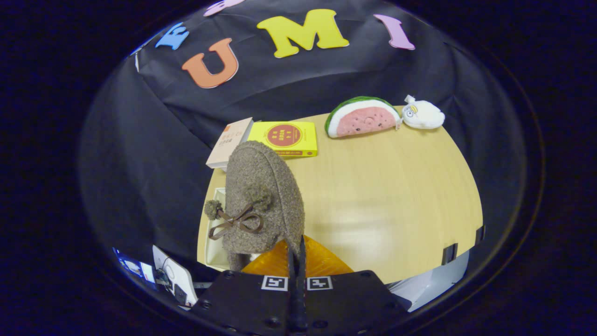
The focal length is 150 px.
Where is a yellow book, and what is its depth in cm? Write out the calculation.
Location: (289, 136)
Opposite edges: (247, 139), (316, 139)
Apparent size = 316 - 247 = 69 px
Real size ≈ 26.6 cm
Distance from the camera = focal length * real size / apparent size = 150 * 26.6 / 69 = 57.8 cm
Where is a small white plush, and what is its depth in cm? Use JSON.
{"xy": [423, 117], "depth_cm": 40.5}
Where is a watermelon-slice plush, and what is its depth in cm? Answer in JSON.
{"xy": [365, 115], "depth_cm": 46.5}
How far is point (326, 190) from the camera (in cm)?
46.7
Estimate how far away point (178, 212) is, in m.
0.694
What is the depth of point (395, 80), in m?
0.534
